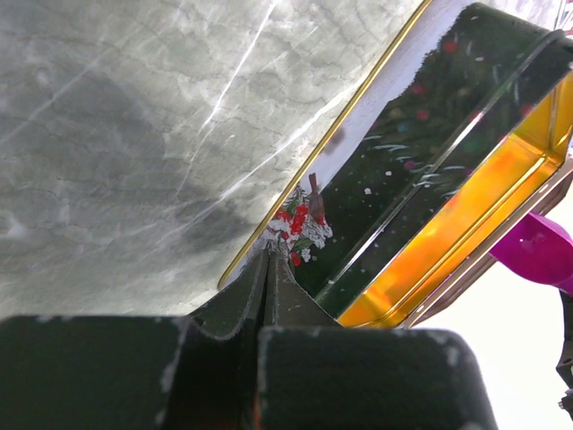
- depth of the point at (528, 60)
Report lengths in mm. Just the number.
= 104
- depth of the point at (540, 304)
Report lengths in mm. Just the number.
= 737
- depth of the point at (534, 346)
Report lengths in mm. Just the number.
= 733
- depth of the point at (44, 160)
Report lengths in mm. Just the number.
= 86
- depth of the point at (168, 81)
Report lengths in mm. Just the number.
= 91
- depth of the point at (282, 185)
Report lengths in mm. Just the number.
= 152
